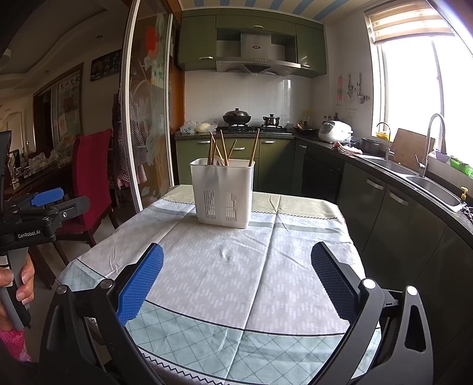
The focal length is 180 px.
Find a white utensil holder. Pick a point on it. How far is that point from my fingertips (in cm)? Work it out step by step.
Where the fingertips would meet: at (236, 245), depth: about 12.9 cm
White utensil holder: at (222, 189), depth: about 40.5 cm
Ahead = object depth - fingertip depth = 40.5 - 12.9 = 27.6 cm
Right of the fingertips: about -2.9 cm
Down from the fingertips: about -5.1 cm
Straight-line distance = sqrt(ahead^2 + right^2 + down^2) = sqrt(27.6^2 + (-2.9)^2 + (-5.1)^2) = 28.2 cm
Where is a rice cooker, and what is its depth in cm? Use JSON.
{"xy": [332, 131], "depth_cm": 136.6}
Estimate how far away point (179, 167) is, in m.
1.854
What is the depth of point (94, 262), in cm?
29.6
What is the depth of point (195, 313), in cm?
23.1
